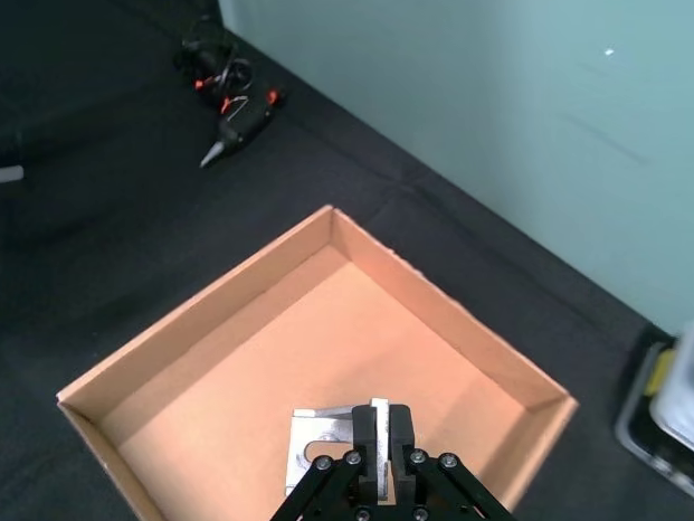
Can you estimate how far the point at <485, 110> is from the point at <169, 350> in meters? Round it.
0.56 m
What's the distance from my viewpoint to the box seen at <191, 338> in meters? Round it.
0.28 m
Which object lies further away from the lens, the point at <471, 181> or the point at <485, 110>?
the point at <471, 181>
Determine whether the point at <97, 255> is positioned at a distance of less than 0.51 m from the camera. Write 1 for yes and 0 for no.
1
